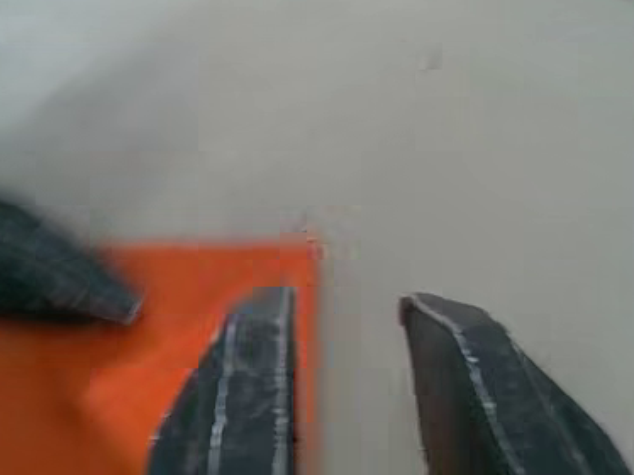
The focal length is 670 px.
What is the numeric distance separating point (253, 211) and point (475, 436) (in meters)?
0.123

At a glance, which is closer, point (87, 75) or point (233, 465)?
point (233, 465)

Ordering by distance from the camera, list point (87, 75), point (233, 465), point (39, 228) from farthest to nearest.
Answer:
point (87, 75) > point (39, 228) > point (233, 465)

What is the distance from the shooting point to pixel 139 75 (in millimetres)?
226

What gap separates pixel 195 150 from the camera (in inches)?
7.93

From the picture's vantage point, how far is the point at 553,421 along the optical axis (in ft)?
0.222

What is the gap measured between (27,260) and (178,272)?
3.7 cm

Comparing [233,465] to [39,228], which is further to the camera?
[39,228]

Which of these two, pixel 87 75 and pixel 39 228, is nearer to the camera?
pixel 39 228

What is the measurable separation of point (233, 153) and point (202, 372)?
0.132 metres

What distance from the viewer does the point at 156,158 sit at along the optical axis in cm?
20.0

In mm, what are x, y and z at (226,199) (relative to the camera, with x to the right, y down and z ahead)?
(-26, -11, 187)

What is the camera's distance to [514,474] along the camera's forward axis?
62 mm

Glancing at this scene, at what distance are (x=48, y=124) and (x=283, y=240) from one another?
95 millimetres

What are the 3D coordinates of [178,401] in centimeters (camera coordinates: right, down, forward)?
(-1.5, 1.7, 7.1)

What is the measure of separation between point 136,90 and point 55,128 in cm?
2.9

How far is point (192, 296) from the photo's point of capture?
166mm

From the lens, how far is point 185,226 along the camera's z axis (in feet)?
0.597

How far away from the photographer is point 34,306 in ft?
0.497

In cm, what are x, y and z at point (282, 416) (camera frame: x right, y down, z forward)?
(-0.3, 1.8, 6.6)

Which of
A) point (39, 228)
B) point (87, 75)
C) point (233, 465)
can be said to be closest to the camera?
point (233, 465)

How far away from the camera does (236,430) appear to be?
0.064 metres
